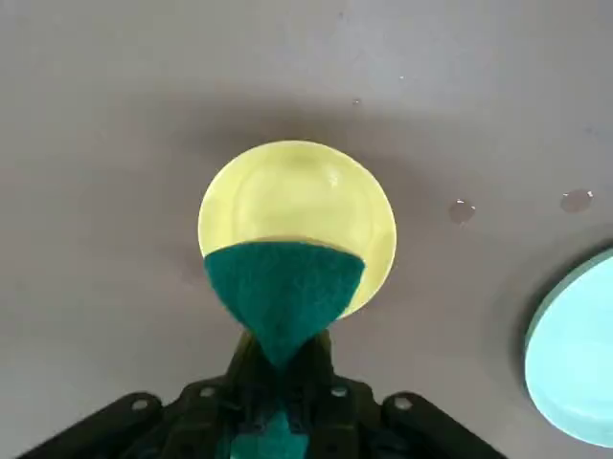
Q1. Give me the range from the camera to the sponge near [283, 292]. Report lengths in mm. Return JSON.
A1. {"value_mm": 128}

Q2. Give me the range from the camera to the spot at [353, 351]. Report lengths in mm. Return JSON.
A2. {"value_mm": 302}

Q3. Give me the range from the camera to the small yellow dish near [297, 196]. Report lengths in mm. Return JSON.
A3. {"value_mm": 249}

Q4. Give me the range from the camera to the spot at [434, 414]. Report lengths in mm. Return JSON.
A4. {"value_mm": 93}

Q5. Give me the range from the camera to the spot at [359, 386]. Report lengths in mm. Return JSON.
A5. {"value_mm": 109}

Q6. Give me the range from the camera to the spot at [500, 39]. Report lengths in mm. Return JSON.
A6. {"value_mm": 215}

